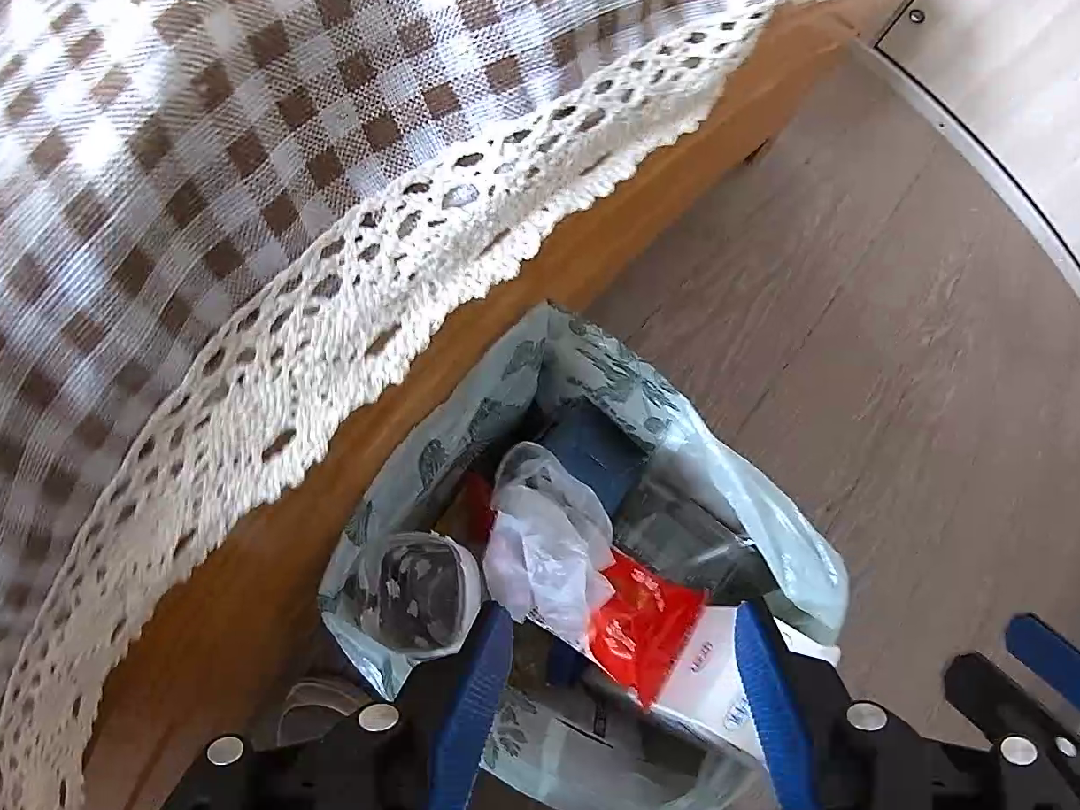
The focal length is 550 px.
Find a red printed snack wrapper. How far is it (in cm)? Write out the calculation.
Location: (645, 622)
Edge pixels: (611, 677), (660, 577)
Size in the image = sqrt((660 - 611)^2 + (677 - 577)^2) = 111 px
Actual size: about 6.2 cm
Depth = focal length * actual size / size in the image = 550 * 6.2 / 111 = 30.7 cm
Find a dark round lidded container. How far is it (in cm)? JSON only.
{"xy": [420, 596], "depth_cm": 27.1}
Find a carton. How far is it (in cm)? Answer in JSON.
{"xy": [707, 667], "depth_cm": 27.2}
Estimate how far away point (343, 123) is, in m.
0.064
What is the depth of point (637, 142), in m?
0.105
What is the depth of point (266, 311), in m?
0.076
